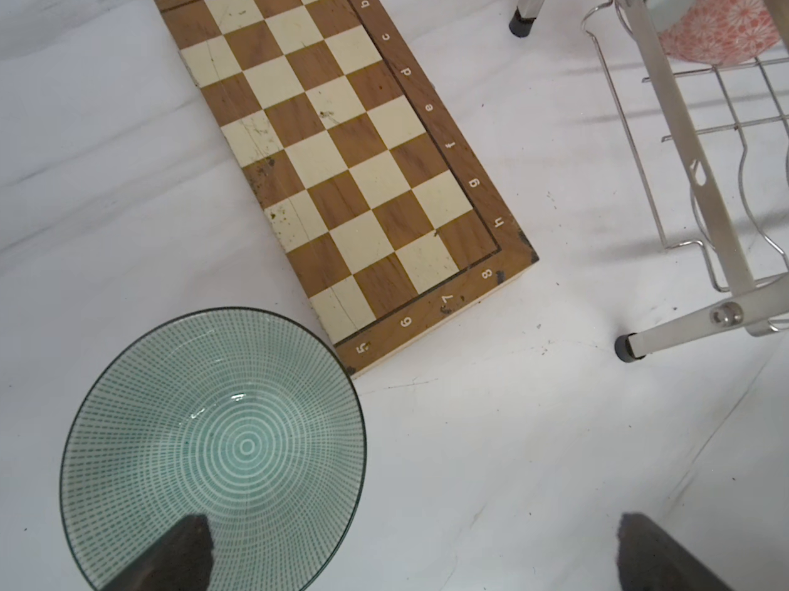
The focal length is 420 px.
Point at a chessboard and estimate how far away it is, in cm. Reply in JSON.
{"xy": [394, 226], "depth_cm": 22.9}
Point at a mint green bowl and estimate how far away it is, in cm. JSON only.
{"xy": [219, 419], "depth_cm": 20.9}
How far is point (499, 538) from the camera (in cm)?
22.8
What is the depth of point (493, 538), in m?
0.23
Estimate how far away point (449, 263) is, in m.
0.23
